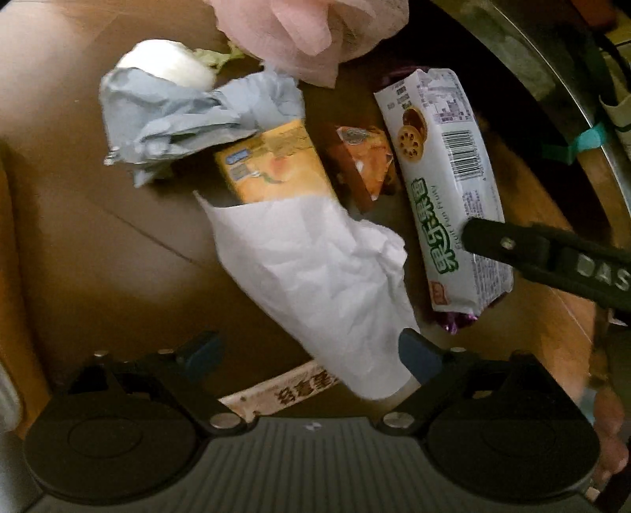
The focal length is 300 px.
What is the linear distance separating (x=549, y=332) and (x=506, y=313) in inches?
4.07

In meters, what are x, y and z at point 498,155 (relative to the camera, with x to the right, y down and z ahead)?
(0.165, -0.095, 0.212)

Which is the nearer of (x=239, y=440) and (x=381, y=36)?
(x=239, y=440)

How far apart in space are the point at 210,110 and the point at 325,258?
9.2 centimetres

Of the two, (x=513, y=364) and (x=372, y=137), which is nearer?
(x=513, y=364)

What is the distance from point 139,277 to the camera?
159 mm

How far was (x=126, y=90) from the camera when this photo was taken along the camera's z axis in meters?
0.105

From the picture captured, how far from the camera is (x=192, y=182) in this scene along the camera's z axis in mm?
162

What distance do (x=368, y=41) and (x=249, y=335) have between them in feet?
0.676

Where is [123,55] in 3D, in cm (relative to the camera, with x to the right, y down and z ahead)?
(-13.3, -14.6, 13.7)

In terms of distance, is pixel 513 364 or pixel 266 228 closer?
pixel 513 364

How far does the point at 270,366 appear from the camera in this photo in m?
0.185

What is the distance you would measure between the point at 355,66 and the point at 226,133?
11.7cm

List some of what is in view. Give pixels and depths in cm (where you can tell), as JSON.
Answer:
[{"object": "orange wrapper", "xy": [364, 157], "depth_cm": 15.9}, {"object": "yellow carton", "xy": [272, 166]}, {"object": "white crumpled paper", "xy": [323, 272], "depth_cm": 13.2}, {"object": "printed paper strip", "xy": [292, 388], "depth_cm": 18.7}, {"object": "wooden floor", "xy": [98, 252], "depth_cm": 15.0}]

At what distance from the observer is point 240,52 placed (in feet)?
0.523

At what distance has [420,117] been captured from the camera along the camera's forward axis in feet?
0.494

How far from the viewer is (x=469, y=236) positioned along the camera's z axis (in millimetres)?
117

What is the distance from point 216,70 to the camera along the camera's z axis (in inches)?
6.20
